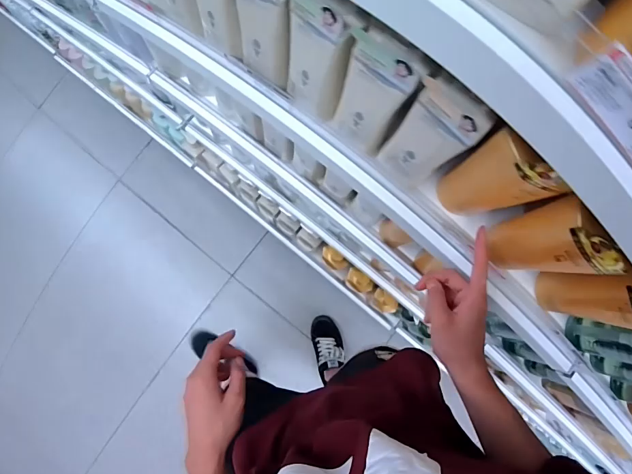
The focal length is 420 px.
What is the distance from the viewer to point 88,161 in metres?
1.458

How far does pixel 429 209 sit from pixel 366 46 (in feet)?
0.744

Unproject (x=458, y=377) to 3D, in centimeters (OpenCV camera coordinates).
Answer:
(15.4, 14.8, 41.1)

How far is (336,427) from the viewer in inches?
15.71

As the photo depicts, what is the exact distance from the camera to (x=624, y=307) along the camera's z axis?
1.034ft

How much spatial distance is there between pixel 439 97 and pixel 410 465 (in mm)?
277

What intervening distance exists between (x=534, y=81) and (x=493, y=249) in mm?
336

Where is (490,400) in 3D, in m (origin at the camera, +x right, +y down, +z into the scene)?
(0.189, 0.172, 0.397)

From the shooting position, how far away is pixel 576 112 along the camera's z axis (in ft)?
0.539

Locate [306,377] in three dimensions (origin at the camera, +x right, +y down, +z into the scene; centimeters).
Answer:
(-3.6, 50.7, 146.0)

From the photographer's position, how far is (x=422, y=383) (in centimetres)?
55.0

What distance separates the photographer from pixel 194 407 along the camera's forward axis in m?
0.433

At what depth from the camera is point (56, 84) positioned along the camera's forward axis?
4.639ft

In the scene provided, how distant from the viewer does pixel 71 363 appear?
1.369 meters

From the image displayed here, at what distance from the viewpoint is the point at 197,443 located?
41.9 centimetres

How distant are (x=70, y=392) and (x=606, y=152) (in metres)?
1.761
